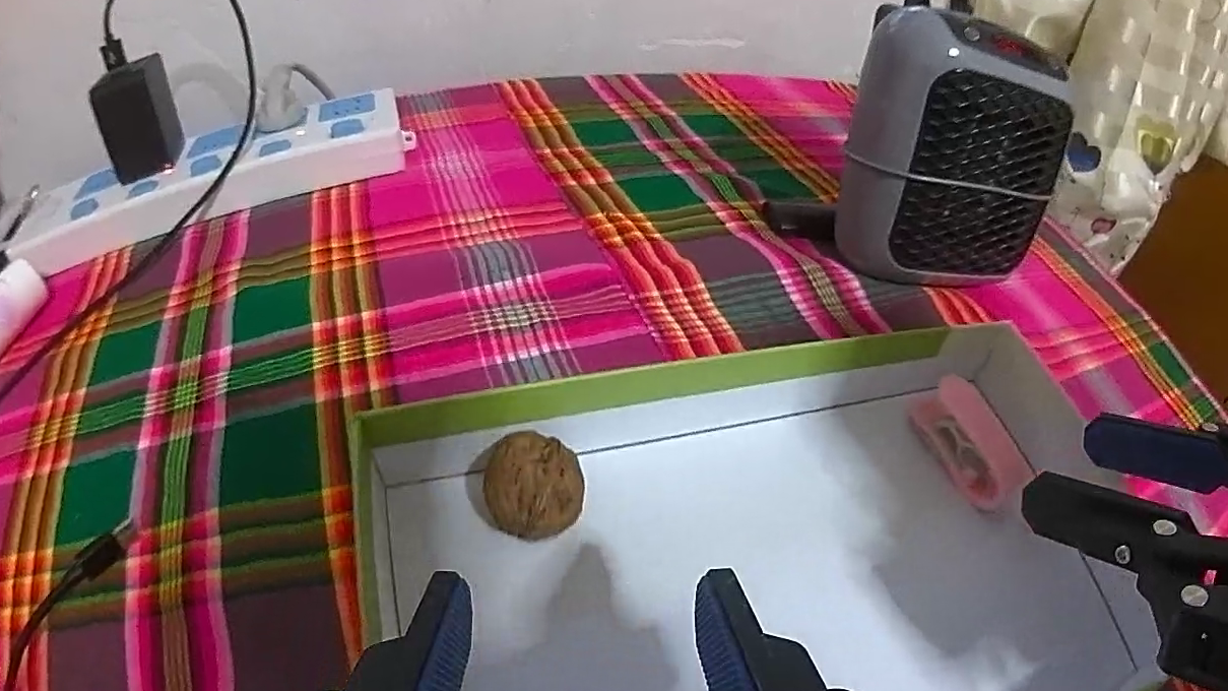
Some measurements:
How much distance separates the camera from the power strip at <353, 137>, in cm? Estimated at 28.8 centimeters.
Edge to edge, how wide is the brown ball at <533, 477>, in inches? About 1.1 inches.
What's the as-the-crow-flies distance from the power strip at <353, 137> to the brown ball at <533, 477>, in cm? My estimate is 23.2 centimeters.
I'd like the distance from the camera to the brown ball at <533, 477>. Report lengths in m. Around 0.165 meters.
